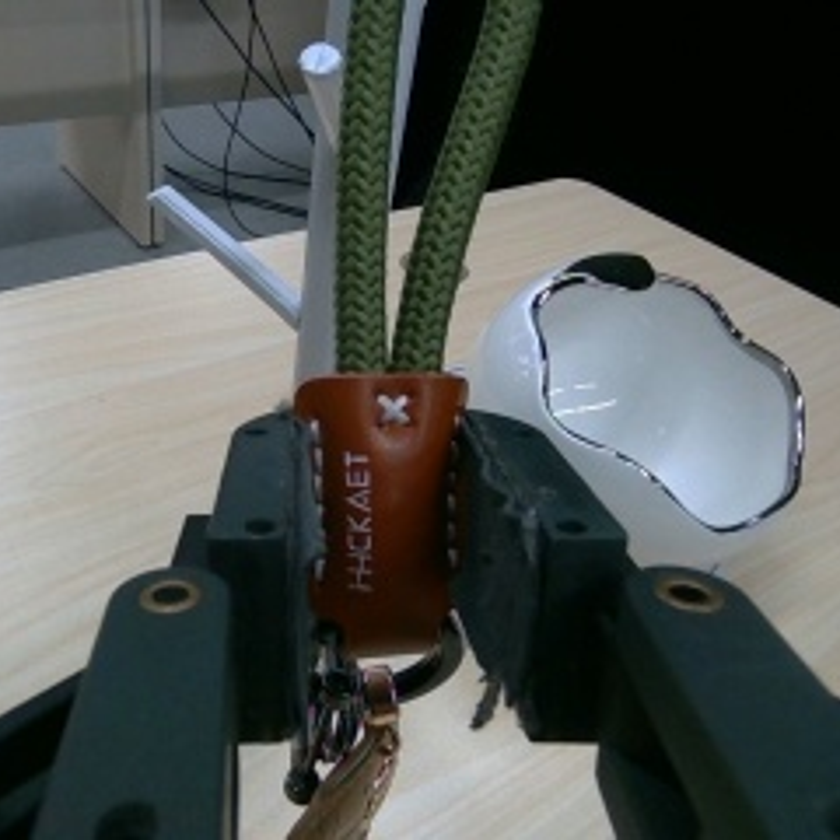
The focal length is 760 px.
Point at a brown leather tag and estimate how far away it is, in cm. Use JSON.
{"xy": [379, 418], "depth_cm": 9.5}
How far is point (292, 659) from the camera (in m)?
0.08
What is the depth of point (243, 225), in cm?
174.0
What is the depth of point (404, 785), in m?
0.25
